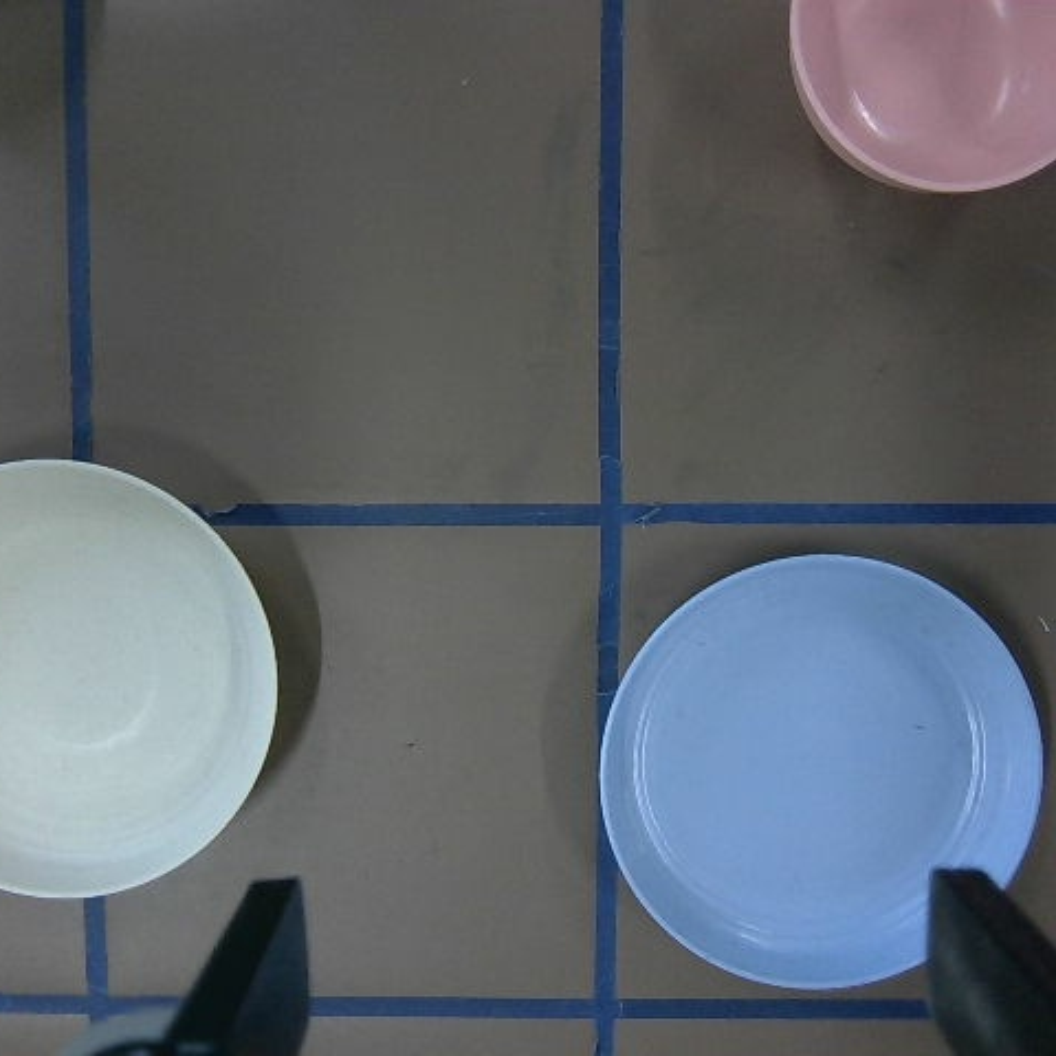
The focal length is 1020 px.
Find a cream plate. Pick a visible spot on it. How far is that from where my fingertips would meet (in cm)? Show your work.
Where the fingertips would meet: pixel (609, 896), depth: about 16.0 cm
Cream plate: pixel (58, 676), depth: about 48.0 cm
Ahead = object depth - fingertip depth = 48.0 - 16.0 = 32.0 cm
Right of the fingertips: about -23.5 cm
Down from the fingertips: about 1.2 cm
Straight-line distance = sqrt(ahead^2 + right^2 + down^2) = sqrt(32.0^2 + (-23.5)^2 + 1.2^2) = 39.7 cm
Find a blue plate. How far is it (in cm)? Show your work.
Location: (821, 771)
Edge pixels: (654, 920), (980, 618)
Size in the image = sqrt((980 - 654)^2 + (920 - 618)^2) = 444 px
Physical size: about 20.5 cm
Distance = focal length * physical size / size in the image = 1020 * 20.5 / 444 = 47.1 cm
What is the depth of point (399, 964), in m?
0.496
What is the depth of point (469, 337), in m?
0.476
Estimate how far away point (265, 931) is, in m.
0.128
